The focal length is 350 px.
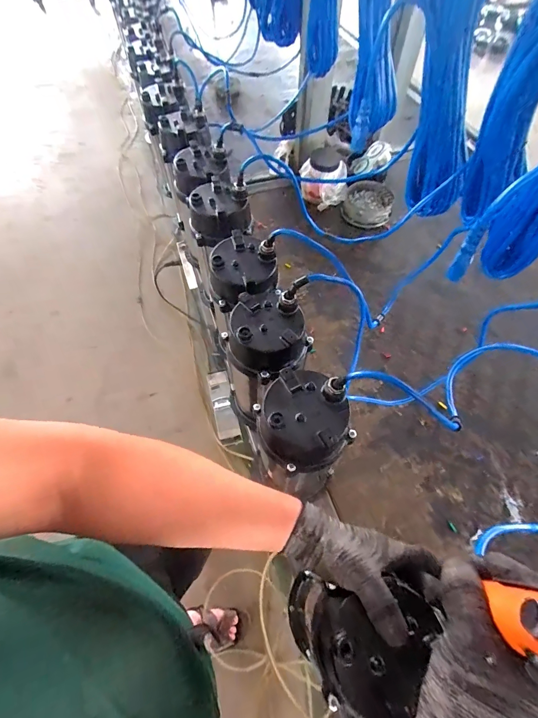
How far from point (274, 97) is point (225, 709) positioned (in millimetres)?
2190

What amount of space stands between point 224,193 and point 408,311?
0.475m

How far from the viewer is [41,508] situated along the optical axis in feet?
0.897

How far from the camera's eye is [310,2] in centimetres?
72.3

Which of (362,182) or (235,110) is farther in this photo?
(235,110)

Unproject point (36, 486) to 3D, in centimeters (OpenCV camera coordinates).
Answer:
(-18.0, 9.9, 26.7)

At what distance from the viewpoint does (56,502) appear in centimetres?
28.0

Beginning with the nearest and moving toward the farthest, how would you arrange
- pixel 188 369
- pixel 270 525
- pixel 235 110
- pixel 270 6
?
pixel 270 525, pixel 270 6, pixel 235 110, pixel 188 369

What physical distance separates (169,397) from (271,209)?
1330mm

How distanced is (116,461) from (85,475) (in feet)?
0.084

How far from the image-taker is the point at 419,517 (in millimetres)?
609

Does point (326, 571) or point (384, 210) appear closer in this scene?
point (326, 571)

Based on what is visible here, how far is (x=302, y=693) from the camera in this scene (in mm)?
1079

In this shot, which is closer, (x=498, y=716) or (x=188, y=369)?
(x=498, y=716)

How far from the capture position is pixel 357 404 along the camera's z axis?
0.726 metres

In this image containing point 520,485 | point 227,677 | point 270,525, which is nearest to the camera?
point 270,525

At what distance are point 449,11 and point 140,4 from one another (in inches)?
50.75

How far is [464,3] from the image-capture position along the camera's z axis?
0.392 meters

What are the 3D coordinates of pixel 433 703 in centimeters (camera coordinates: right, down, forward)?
(11.1, 23.3, 23.4)

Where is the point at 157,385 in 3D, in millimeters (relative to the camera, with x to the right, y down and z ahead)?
(-665, 159, 2054)

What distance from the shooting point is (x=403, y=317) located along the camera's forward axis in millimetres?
796

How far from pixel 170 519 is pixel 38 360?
2.263 metres

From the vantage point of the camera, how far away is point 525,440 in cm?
66.0
